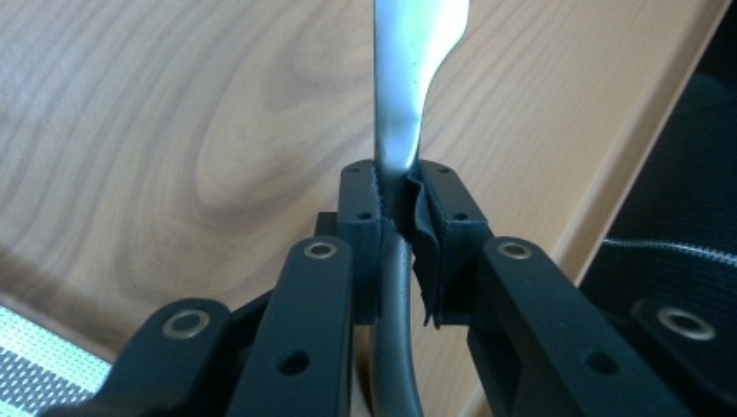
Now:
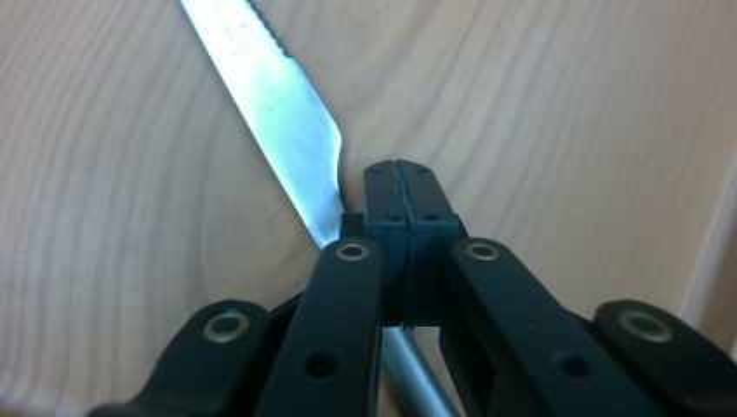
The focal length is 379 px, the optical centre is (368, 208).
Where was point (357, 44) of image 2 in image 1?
[370, 37]
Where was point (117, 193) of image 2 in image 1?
[140, 74]
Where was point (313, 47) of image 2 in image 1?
[338, 26]
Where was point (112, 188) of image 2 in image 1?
[137, 68]
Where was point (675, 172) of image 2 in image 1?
[546, 205]
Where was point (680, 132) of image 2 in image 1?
[554, 180]
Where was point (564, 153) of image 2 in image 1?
[484, 168]
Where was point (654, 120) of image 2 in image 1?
[542, 167]
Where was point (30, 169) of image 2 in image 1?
[62, 21]
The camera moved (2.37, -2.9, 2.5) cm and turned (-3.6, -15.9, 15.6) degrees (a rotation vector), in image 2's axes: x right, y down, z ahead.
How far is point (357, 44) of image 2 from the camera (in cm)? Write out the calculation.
In image 1: (370, 37)
Lens distortion: small
Corrected for the turn = (370, 37) rotated by (3.6, 15.9, -15.6) degrees = (425, -5)
Disparity in x = 425 - 357 = 68 px
Pixels from centre = 425 - 368 = 57 px
Depth = (focal length * move right - pixels from centre * move ahead) / disparity = (379 * 2.37 - 57 * 2.5) / 68 = (898.23 - 142.5) / 68 = 755.73 / 68 = 11.1 cm
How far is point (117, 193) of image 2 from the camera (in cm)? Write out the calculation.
In image 1: (140, 74)
Lens distortion: small
Corrected for the turn = (140, 74) rotated by (3.6, 15.9, -15.6) degrees = (235, 112)
Disparity in x = 235 - 117 = 118 px
Pixels from centre = 235 - 368 = -133 px
Depth = (focal length * move right - pixels from centre * move ahead) / disparity = (379 * 2.37 - (-133) * 2.5) / 118 = (898.23 - (-332.5)) / 118 = 1230.73 / 118 = 10.4 cm
